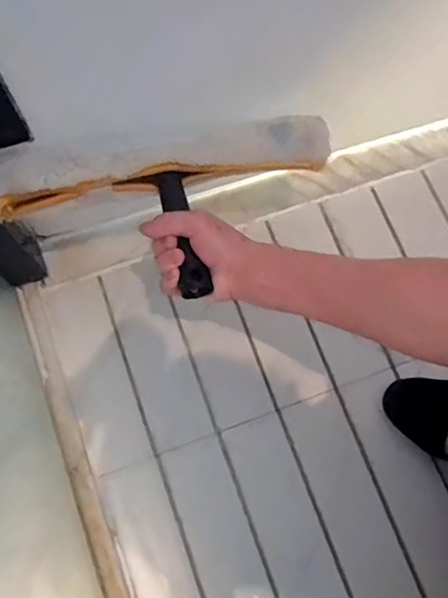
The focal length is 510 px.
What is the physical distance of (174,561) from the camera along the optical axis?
56.5cm

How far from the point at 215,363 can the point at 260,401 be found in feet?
0.242

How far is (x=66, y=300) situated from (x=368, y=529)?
1.525 ft

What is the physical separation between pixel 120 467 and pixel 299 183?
0.438 metres

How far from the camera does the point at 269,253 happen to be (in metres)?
0.436

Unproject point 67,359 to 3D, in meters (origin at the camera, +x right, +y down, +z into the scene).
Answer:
(-0.195, 0.076, 0.626)

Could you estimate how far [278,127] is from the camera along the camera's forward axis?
0.523m

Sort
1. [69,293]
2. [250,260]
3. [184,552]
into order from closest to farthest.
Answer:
[250,260], [184,552], [69,293]

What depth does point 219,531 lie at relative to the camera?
1.898 ft

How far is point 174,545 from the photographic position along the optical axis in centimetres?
57.1

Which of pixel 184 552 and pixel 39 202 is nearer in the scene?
pixel 39 202

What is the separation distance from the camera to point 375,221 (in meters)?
0.698

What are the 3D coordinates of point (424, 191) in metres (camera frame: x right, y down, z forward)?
(0.276, -0.148, 0.707)

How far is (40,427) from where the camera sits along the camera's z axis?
57.5 centimetres

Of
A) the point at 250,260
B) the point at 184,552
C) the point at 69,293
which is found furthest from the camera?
the point at 69,293

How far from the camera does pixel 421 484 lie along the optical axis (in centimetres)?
59.5

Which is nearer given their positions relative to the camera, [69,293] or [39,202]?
[39,202]

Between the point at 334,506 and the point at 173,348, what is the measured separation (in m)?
0.272

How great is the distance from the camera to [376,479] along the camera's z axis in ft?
1.962

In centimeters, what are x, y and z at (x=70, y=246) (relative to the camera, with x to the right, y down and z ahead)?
(-20.2, -6.9, 67.2)

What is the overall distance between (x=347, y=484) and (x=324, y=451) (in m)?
0.047

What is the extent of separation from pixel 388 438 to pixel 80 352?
1.299 ft

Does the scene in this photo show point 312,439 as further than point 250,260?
Yes
